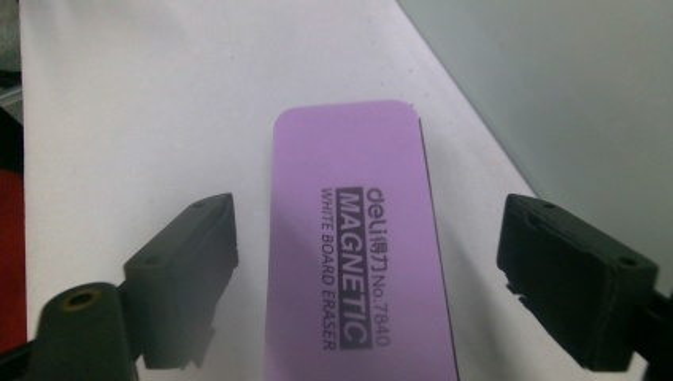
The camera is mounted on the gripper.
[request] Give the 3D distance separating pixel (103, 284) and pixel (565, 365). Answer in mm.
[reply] Just about 130 mm.
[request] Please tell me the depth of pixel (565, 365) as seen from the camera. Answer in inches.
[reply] Close to 4.3 in.
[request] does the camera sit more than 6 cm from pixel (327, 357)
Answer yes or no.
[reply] Yes.
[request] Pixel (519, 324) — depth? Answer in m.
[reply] About 0.114 m.
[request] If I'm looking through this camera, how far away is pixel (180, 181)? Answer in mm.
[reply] It's roughly 147 mm from the lens.
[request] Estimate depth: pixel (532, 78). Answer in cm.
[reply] 12.3 cm from the camera.
